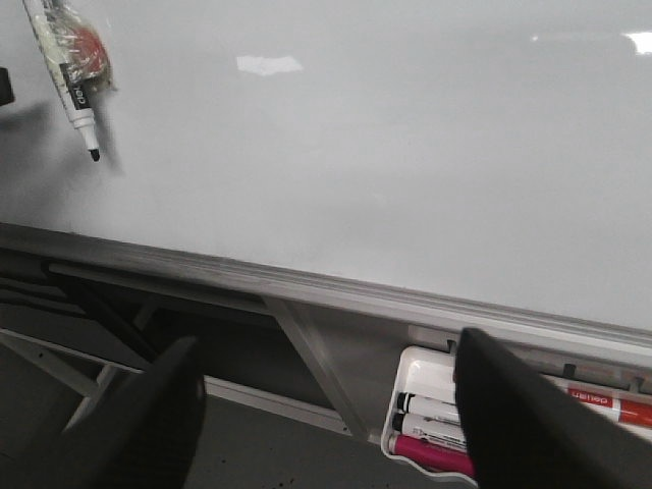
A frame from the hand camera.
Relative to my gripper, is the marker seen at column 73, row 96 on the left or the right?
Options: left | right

left

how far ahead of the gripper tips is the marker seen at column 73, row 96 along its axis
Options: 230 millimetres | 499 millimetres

230 millimetres

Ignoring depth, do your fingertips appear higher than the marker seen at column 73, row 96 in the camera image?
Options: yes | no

no

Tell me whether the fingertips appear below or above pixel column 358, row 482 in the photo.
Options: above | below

above

